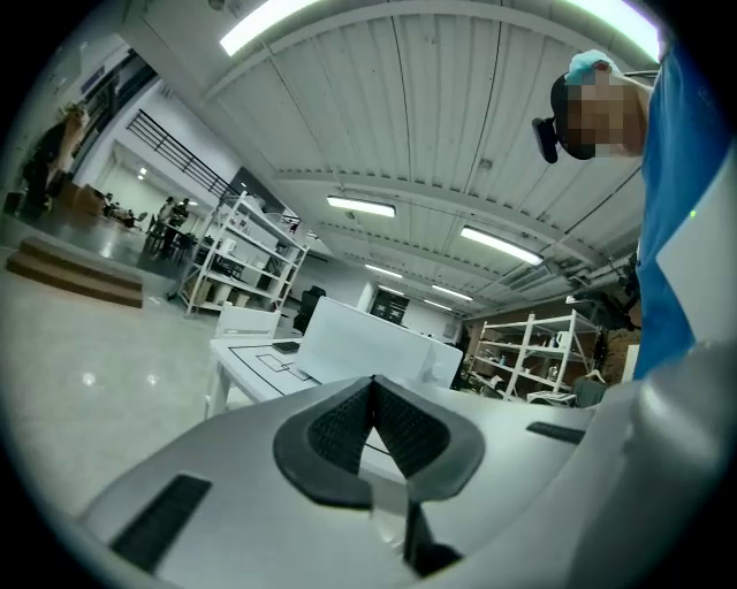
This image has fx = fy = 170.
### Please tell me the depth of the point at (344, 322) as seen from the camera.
0.50 m

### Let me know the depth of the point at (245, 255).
2.66 m

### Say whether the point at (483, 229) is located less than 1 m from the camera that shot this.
no

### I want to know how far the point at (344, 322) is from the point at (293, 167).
3.25 m

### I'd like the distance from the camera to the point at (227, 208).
2.15 m

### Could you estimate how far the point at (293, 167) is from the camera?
2.41 m

